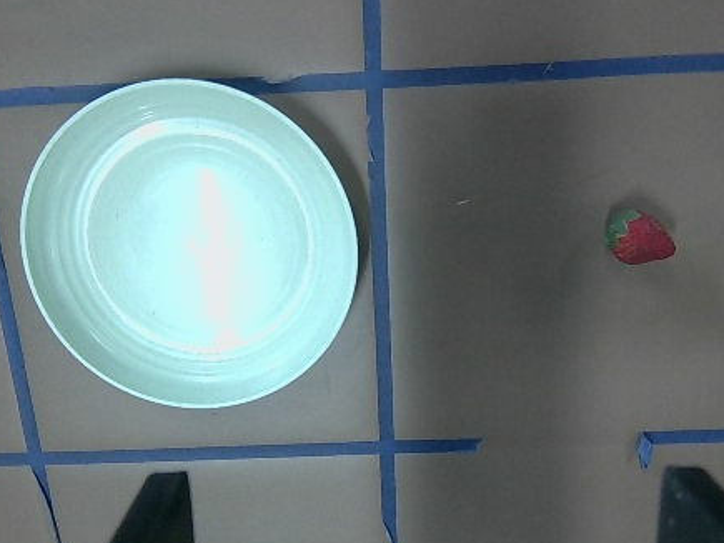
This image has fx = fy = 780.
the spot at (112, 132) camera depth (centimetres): 44.9
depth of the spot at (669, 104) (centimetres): 44.9
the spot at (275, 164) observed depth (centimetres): 45.5
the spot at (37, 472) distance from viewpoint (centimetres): 52.7
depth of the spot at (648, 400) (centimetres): 50.2
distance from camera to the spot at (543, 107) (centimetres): 45.1
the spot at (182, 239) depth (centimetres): 47.3
